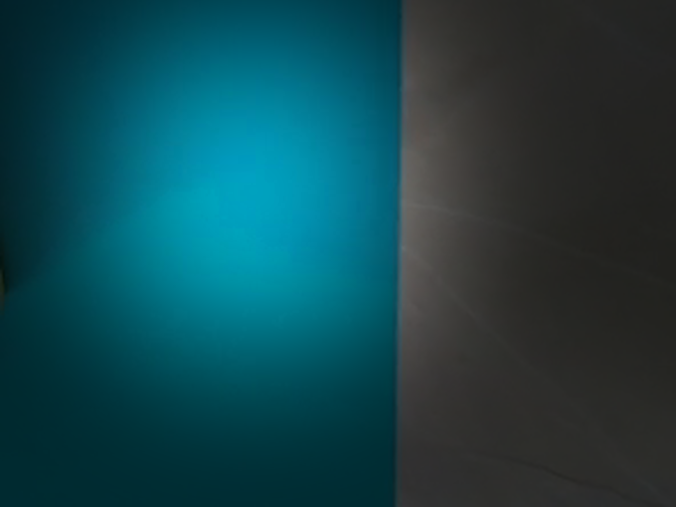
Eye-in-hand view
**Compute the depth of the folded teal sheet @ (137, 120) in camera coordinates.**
about 141mm

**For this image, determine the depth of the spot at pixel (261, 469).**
about 144mm

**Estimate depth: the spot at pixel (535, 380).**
about 122mm

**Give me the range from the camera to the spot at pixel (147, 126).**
about 140mm

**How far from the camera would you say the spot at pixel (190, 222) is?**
about 140mm

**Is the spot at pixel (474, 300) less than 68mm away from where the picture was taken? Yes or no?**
no

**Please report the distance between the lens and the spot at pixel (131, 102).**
about 141mm

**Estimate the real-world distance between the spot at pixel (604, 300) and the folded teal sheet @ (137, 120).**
about 73mm

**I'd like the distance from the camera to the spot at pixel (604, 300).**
about 116mm

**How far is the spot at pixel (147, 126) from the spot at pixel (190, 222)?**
about 17mm

